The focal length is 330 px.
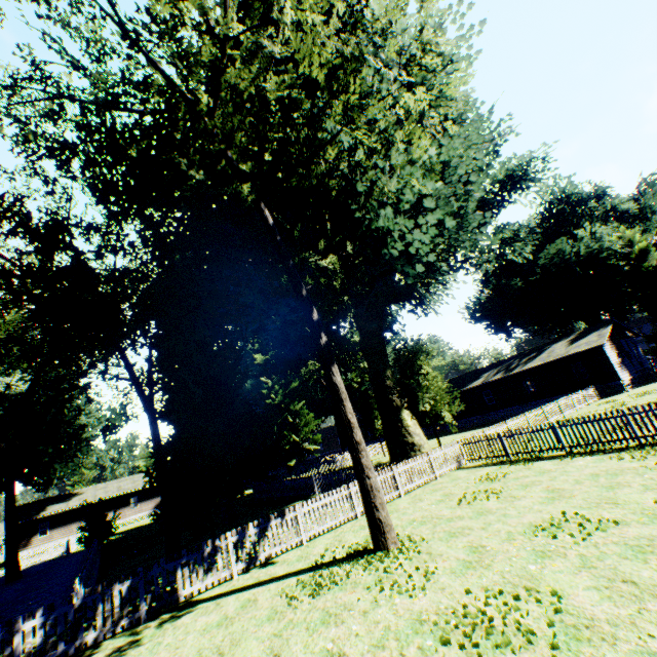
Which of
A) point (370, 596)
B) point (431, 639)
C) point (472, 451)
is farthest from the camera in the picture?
point (472, 451)

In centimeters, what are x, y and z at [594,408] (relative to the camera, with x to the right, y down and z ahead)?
(1996, 596, 2461)

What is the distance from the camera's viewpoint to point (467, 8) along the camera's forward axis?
23344 mm

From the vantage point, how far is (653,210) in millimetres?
46906

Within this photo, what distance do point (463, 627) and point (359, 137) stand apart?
10.8 meters

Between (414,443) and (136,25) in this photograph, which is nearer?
(136,25)

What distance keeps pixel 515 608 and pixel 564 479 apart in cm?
706

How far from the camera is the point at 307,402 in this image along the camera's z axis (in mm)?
56250

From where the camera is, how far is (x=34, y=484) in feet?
136

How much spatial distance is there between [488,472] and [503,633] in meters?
10.7

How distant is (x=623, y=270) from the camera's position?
39719 mm

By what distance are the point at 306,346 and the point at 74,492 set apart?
147ft

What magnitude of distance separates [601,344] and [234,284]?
31.8 metres

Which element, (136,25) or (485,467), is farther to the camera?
(485,467)

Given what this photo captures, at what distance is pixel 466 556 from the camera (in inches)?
281

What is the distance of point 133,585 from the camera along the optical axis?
29.7 feet

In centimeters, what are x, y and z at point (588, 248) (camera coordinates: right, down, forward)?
(3211, -982, 4053)

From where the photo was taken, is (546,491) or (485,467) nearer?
(546,491)

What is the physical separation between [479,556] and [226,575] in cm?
828

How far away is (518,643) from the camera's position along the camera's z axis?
170 inches

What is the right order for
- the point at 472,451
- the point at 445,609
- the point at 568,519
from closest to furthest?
the point at 445,609
the point at 568,519
the point at 472,451

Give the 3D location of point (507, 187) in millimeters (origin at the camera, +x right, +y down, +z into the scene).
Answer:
(18898, -14891, 34656)

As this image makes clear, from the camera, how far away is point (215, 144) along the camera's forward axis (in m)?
10.2
